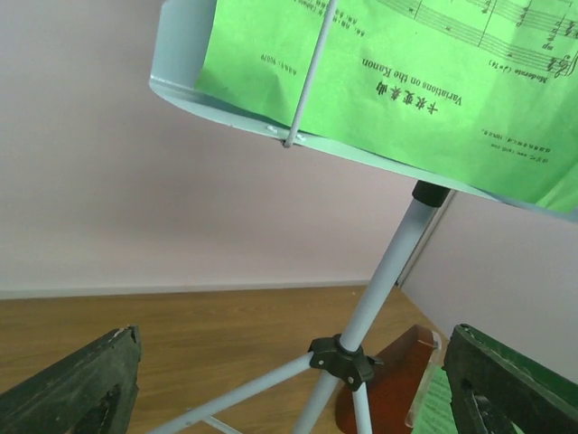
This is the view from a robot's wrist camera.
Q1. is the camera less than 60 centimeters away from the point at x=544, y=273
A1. No

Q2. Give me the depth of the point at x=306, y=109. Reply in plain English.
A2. The camera sees the point at x=306, y=109 at a depth of 16.4 centimeters.

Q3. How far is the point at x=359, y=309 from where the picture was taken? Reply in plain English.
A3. The depth of the point at x=359, y=309 is 31.7 centimeters.

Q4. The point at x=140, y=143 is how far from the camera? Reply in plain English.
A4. The distance between the camera and the point at x=140, y=143 comes out to 54.9 centimeters.

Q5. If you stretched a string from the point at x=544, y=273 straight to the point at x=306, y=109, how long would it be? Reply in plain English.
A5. Going straight from the point at x=544, y=273 to the point at x=306, y=109 covers 80.1 centimeters.

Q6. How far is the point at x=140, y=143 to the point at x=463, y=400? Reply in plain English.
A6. A straight line from the point at x=140, y=143 to the point at x=463, y=400 would be 56.2 centimeters long.

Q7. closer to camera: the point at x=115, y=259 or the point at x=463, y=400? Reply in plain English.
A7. Between the point at x=115, y=259 and the point at x=463, y=400, the lens is nearest to the point at x=463, y=400.

